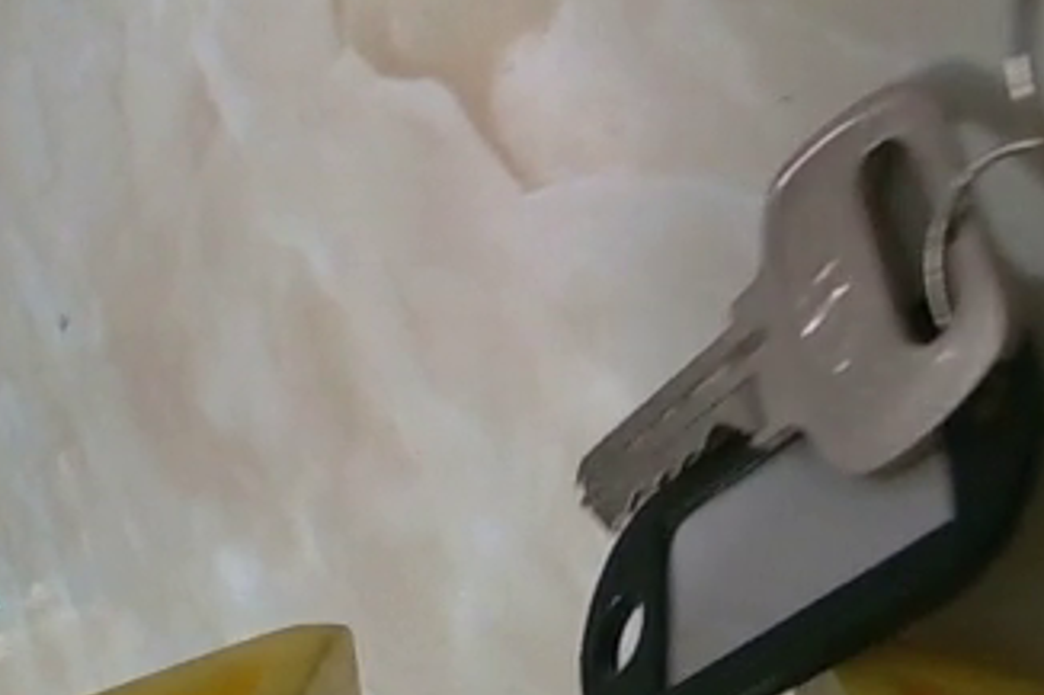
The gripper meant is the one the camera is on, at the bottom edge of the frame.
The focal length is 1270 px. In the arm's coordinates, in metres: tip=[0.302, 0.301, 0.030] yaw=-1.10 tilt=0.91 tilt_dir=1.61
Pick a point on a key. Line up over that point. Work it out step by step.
Key: pixel (766, 565)
Where the gripper would land: (597, 680)
Error right in the image ≈ 0.014 m
Error up in the image ≈ 0.012 m
Image right, in the arm's axes = (cos(yaw), sin(yaw)) = (cos(-1.10), sin(-1.10)) = (0.454, -0.891)
Image up, in the arm's axes = (-sin(yaw), cos(yaw)) = (0.891, 0.454)
Move = error right * image right + error up * image up = 0.014 * (0.454, -0.891) + 0.012 * (0.891, 0.454) = (0.017, -0.007) m
New position = tip + move = (0.302, 0.301) + (0.017, -0.007) = (0.319, 0.294) m
Length of the move = sqrt(0.017^2 + (-0.007)^2) = 0.018 m
Lined up before the move (within 0.02 m)? 0.018 < 0.02, so yes
